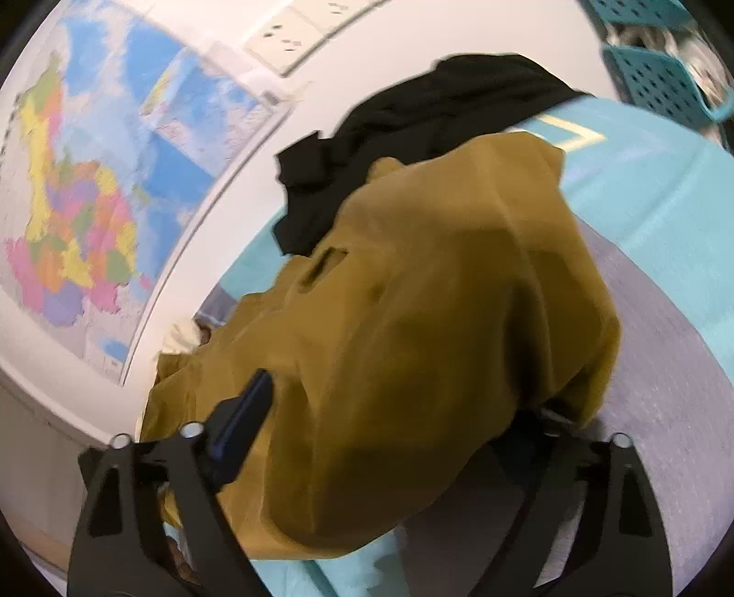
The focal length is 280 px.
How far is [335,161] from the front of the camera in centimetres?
27.7

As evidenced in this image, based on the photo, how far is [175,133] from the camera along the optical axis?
0.287 metres

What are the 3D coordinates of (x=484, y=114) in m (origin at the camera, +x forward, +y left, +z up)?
(0.201, -0.108, 0.180)

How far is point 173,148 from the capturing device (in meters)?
0.301

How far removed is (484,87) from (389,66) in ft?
0.635

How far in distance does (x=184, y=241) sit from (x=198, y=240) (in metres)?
0.030

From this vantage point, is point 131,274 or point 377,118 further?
point 131,274

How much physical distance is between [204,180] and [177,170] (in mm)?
52

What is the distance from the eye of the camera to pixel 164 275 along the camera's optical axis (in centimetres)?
43.8

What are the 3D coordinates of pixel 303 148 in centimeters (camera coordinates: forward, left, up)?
(27.1, 7.3, 17.7)

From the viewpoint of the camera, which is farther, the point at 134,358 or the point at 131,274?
the point at 134,358

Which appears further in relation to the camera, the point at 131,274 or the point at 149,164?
the point at 131,274

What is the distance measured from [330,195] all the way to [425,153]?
108mm

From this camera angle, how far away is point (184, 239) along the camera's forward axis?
40.9cm

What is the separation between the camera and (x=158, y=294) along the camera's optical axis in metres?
0.459

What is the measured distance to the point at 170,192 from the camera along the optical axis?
345 mm

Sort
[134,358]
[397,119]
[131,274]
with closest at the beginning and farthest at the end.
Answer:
[397,119] < [131,274] < [134,358]

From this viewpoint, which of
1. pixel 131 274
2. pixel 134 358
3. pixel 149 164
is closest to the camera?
pixel 149 164

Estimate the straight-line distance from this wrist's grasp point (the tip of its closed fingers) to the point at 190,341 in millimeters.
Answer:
473

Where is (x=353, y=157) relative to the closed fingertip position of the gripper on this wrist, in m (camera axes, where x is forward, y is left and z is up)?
(0.138, 0.018, 0.196)

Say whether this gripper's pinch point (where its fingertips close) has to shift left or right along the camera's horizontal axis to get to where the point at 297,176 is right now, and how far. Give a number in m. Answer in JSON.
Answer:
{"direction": "left", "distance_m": 0.083}

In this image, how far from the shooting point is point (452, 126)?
0.710 ft

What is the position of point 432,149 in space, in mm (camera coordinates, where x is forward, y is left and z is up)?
(224, -58, 144)

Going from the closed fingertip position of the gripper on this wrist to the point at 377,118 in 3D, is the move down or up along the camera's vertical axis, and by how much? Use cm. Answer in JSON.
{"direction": "up", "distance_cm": 24.7}

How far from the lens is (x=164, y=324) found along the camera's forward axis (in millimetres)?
508

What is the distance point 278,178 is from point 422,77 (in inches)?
8.47

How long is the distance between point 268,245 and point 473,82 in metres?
0.376
